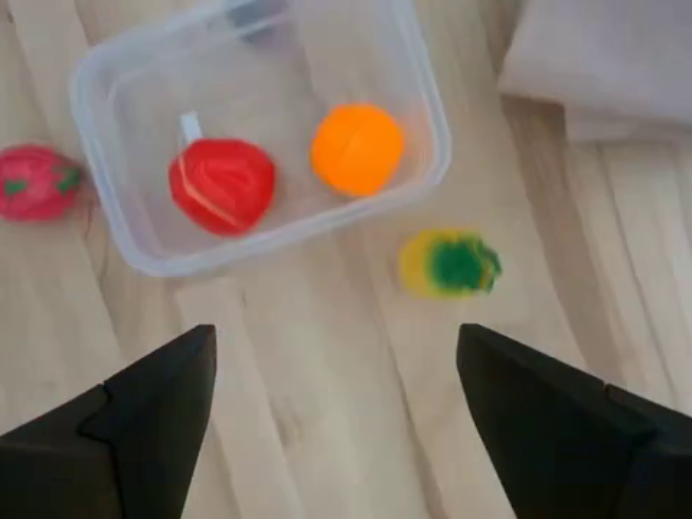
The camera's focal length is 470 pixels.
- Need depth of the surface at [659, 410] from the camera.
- About 7 cm
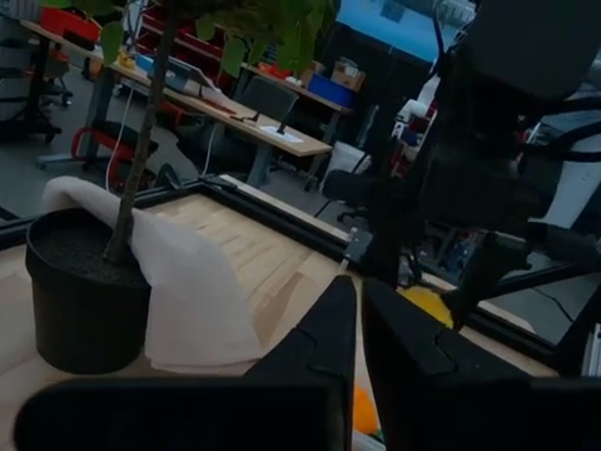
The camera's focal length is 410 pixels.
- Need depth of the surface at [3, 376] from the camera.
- About 32 cm
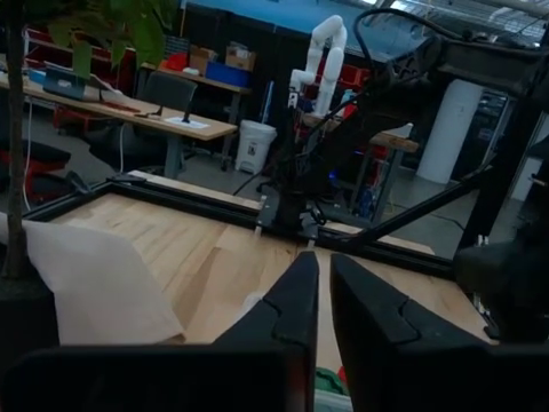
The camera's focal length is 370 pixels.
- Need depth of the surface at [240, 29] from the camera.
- About 472 cm
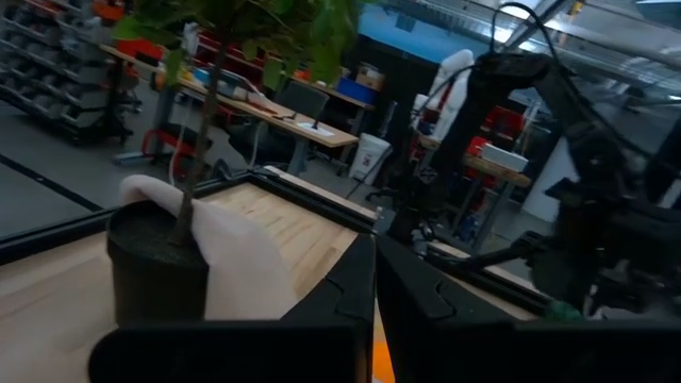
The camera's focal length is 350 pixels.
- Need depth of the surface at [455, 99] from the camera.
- About 256 cm
